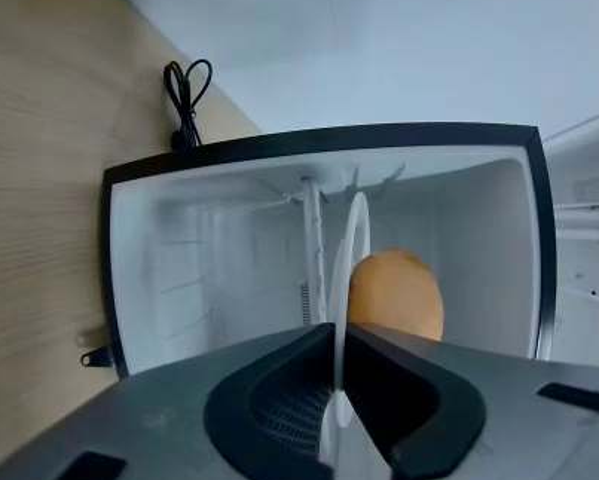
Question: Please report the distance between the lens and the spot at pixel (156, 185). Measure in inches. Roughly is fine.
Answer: 8 inches

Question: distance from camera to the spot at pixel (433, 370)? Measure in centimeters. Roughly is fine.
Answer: 6 centimeters

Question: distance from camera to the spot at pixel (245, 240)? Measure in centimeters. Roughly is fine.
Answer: 38 centimeters

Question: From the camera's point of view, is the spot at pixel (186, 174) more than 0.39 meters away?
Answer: no

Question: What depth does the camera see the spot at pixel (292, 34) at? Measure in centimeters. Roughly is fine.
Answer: 31 centimeters

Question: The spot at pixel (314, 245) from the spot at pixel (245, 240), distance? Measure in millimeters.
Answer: 204 millimeters

